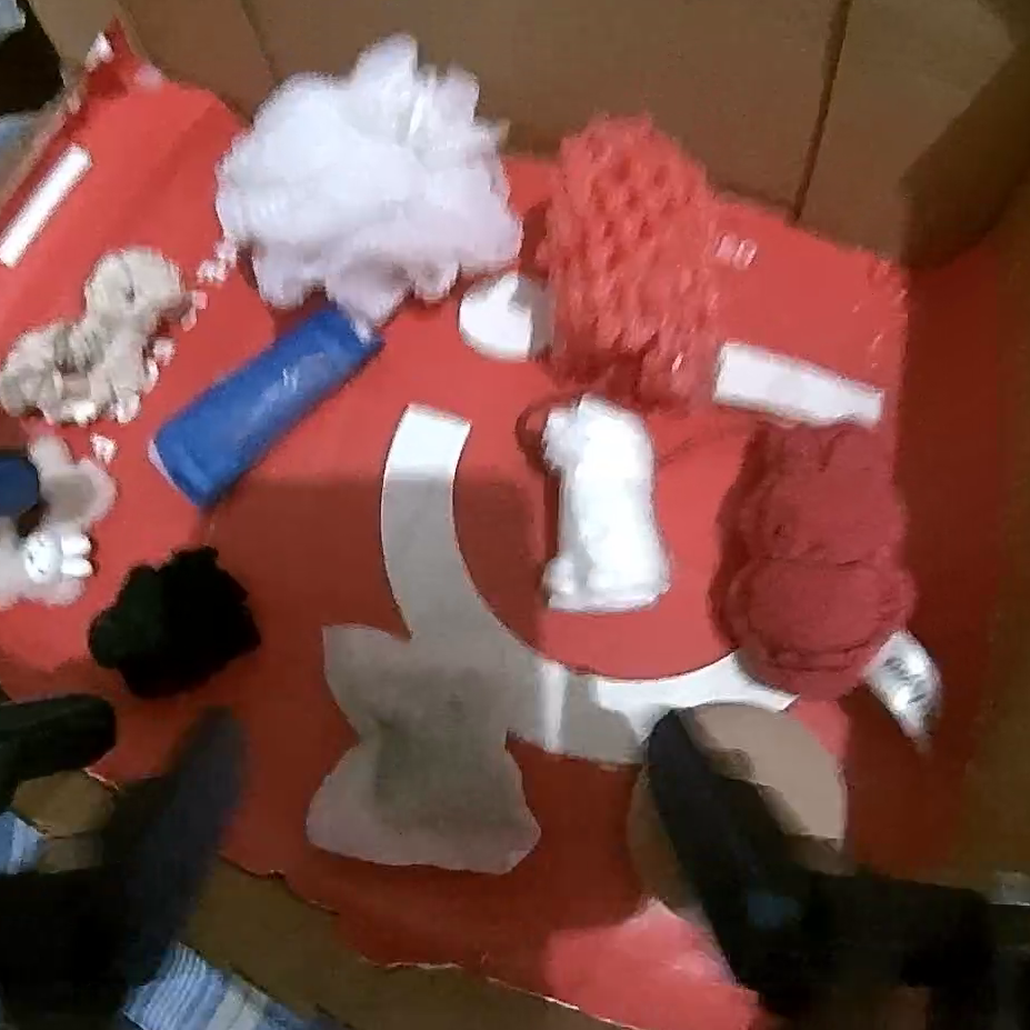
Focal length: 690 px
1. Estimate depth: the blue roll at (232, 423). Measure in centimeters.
Somewhere near 19.0 centimeters.
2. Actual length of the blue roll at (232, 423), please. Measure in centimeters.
close to 7.2 centimeters
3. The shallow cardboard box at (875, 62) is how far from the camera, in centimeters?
About 13.0 centimeters from the camera.
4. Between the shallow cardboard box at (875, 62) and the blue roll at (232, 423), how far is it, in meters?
It comes to 0.219 meters.
